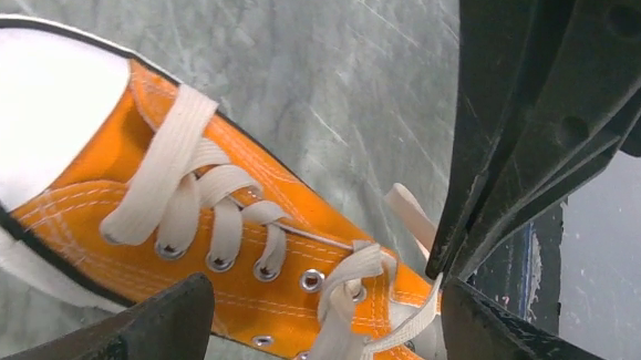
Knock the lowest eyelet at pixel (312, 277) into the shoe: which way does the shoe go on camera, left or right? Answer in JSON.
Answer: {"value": "left"}
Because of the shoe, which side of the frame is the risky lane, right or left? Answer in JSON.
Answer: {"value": "left"}
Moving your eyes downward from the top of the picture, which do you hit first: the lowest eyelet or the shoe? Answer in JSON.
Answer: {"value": "the shoe"}
